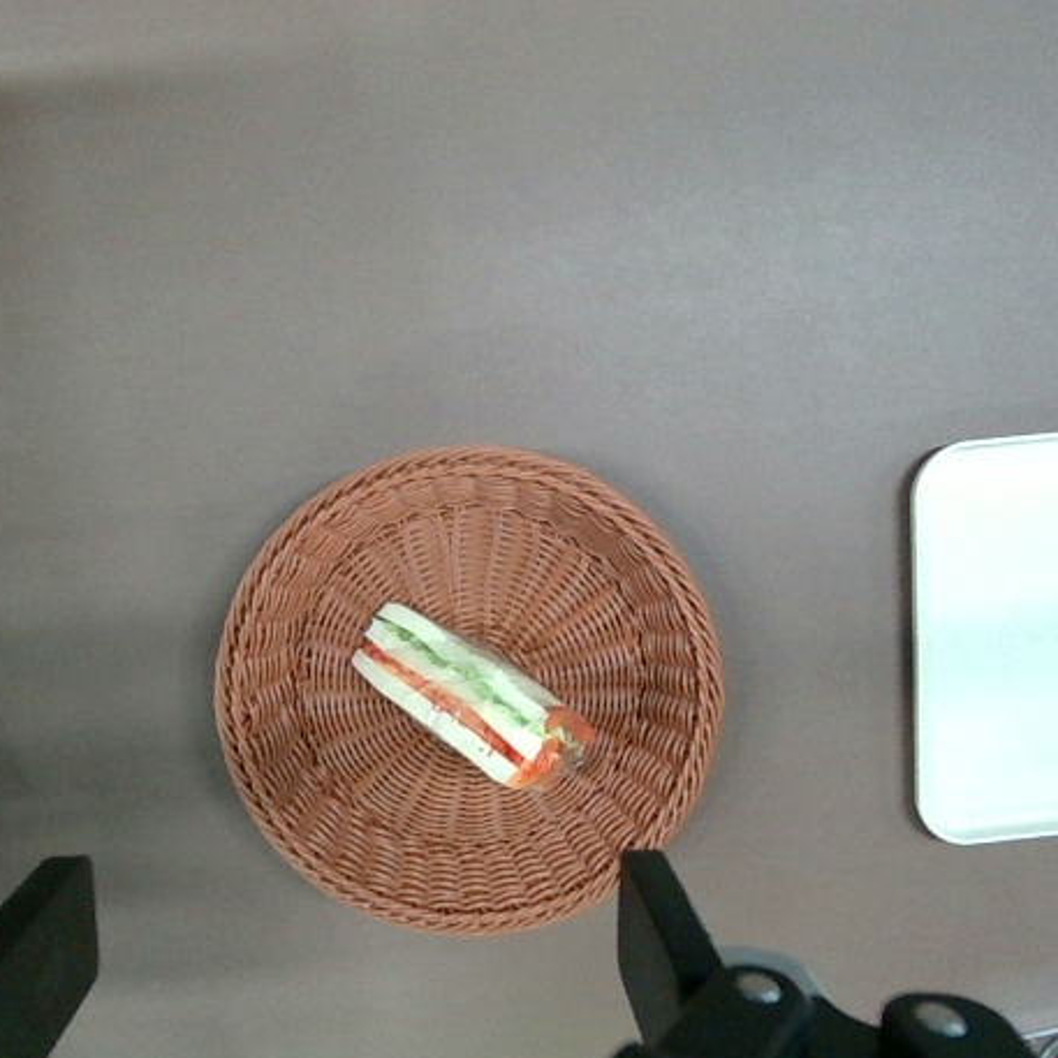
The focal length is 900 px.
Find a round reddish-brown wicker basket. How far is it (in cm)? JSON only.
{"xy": [508, 545], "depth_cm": 54.9}
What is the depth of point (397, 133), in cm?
52.3
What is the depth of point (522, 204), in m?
0.53
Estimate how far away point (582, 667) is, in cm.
56.0
